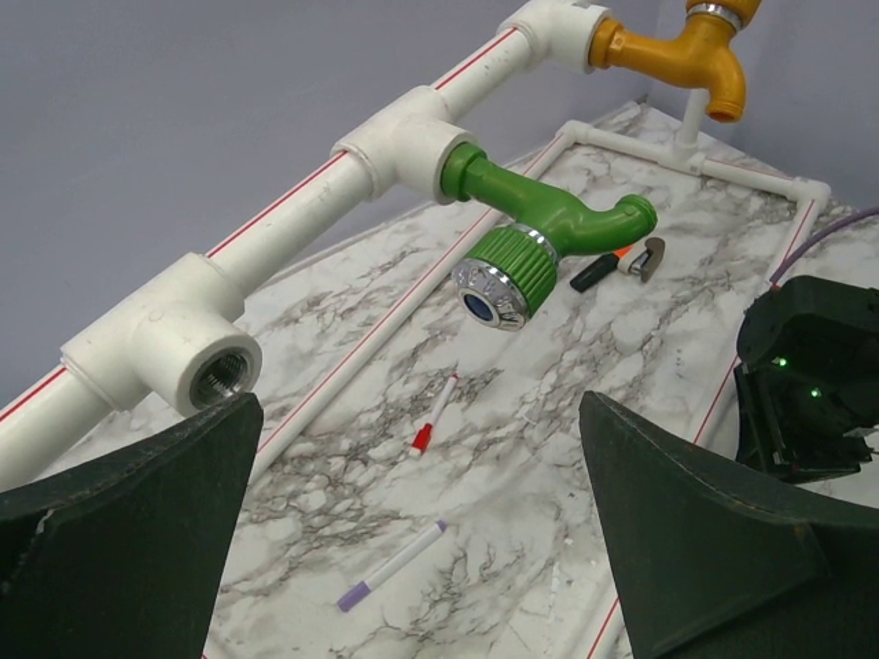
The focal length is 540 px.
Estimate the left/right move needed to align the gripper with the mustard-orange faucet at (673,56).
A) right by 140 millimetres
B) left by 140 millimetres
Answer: A
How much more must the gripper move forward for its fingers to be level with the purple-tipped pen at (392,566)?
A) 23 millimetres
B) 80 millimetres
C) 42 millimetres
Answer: B
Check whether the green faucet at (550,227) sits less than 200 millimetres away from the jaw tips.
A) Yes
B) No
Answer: A
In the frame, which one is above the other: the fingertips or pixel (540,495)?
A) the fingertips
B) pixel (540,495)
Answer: A
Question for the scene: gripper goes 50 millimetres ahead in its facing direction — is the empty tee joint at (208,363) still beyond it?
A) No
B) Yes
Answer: A
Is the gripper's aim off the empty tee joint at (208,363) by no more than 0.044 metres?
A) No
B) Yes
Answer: A
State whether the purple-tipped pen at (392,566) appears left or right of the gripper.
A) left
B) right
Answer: A
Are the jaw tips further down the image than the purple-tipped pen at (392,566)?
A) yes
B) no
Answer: B
